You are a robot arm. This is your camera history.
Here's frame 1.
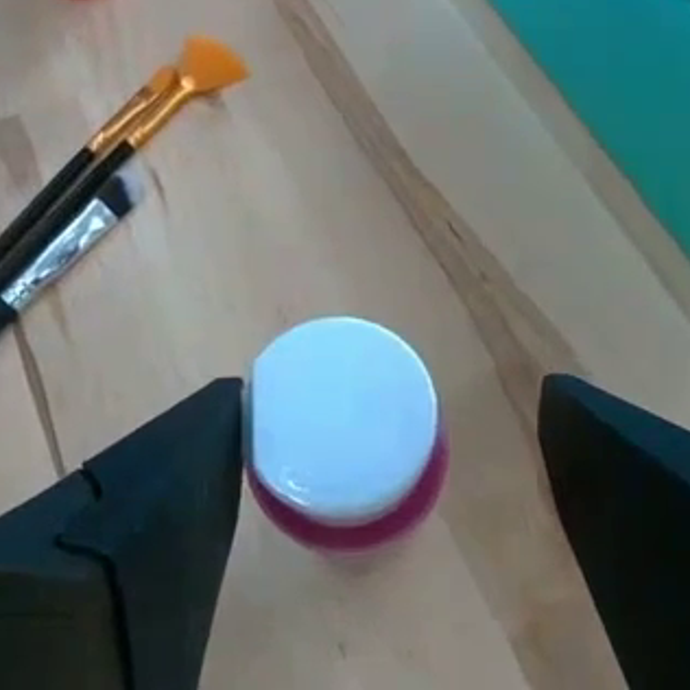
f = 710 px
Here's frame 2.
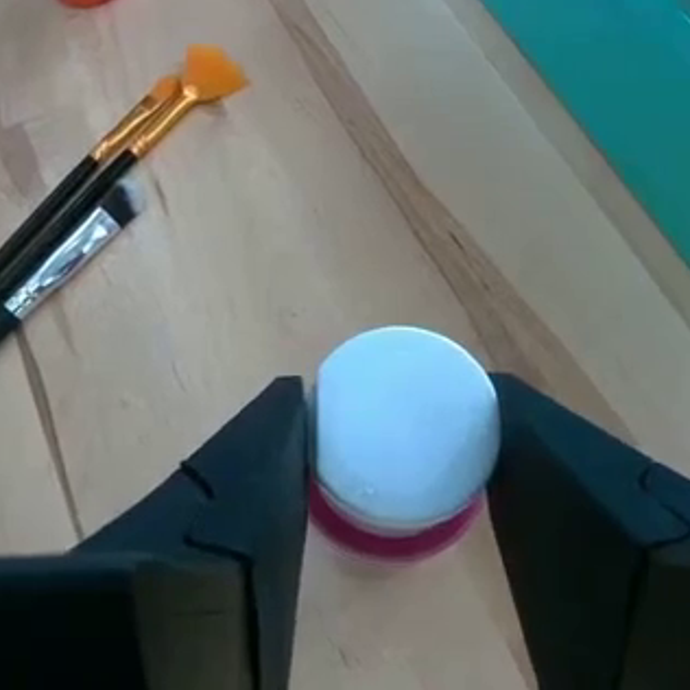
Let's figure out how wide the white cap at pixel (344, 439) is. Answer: About 24 millimetres, judging by the image.
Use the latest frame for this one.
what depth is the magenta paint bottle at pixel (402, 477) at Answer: Around 90 millimetres.
